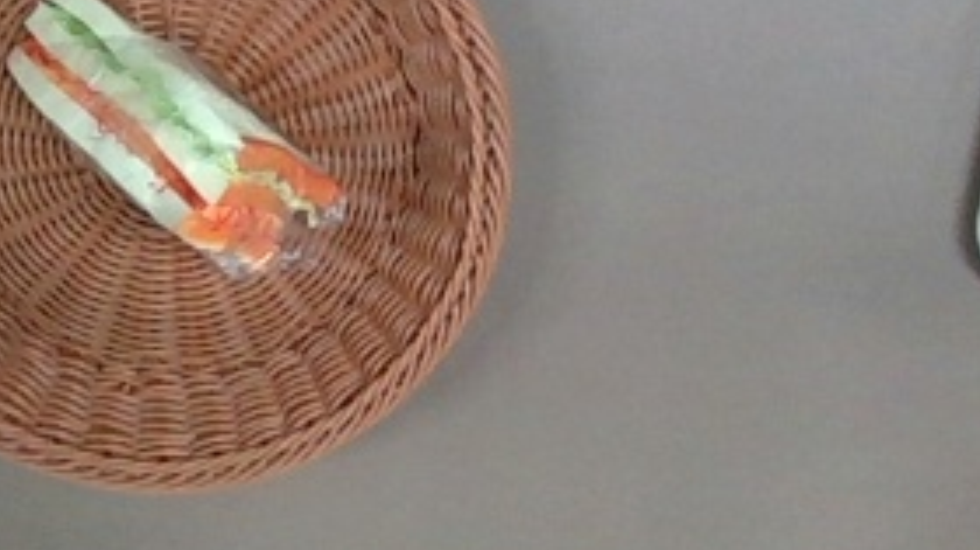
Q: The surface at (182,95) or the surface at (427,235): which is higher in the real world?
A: the surface at (182,95)
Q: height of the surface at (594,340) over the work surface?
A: 0 centimeters
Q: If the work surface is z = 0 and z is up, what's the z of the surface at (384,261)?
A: 2 centimeters
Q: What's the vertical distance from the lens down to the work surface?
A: 61 centimeters
